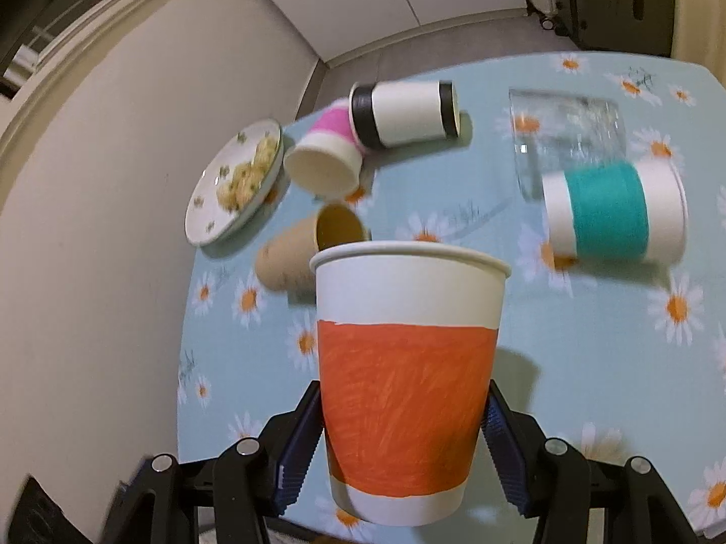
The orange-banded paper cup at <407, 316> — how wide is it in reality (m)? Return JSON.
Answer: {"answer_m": 0.055}
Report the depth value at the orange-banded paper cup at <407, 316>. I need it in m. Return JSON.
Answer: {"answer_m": 0.083}
